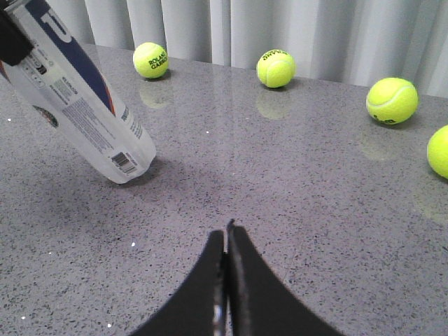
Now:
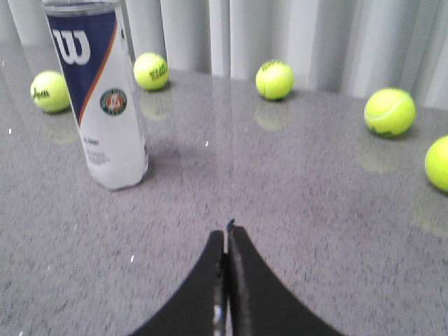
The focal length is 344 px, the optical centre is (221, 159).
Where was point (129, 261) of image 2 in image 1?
[130, 247]
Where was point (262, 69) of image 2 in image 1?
[263, 58]
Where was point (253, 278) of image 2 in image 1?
on the gripper
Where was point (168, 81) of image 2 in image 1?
[168, 70]
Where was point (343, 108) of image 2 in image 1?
[344, 96]
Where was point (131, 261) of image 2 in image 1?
[132, 247]
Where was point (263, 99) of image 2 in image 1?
[264, 87]
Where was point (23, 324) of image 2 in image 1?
[25, 308]
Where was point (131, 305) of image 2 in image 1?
[132, 290]
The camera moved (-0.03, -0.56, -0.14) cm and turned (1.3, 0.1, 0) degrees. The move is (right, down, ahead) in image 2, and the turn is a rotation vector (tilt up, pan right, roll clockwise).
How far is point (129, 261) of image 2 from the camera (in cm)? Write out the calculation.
Match in image 1: (130, 247)
Lens distortion: small
Corrected for the turn = (130, 247) rotated by (-1.3, -0.1, 0) degrees = (129, 255)
Parallax in y = 255 - 261 = -6 px, too small to triangulate
Depth by eye ≈ 33.4 cm
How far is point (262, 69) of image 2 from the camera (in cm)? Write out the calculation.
Match in image 1: (263, 58)
Lens distortion: small
Corrected for the turn = (263, 58) rotated by (-1.3, -0.1, 0) degrees = (262, 66)
Parallax in y = 66 - 69 = -3 px, too small to triangulate
Depth by eye ≈ 62.3 cm
